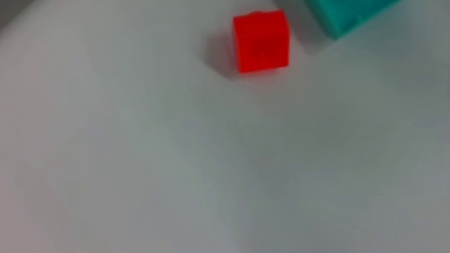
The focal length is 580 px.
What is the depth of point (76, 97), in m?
0.180
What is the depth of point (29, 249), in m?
0.176
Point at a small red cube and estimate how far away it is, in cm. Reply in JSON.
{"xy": [260, 32], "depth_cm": 17.1}
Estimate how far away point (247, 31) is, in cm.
17.1
